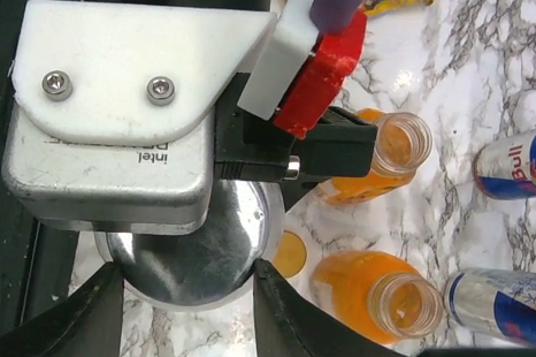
The orange bottle at [403, 149] vs the silver lid at [198, 270], closer to tool tip?
the silver lid

how far do I still have to push forward to be even with the blue-and-silver drink can at [528, 164]
Roughly is fine. Spell it out.
one hundred fifty-two millimetres

Camera view: the blue-and-silver drink can at [528, 164] left or right of the gripper?
right

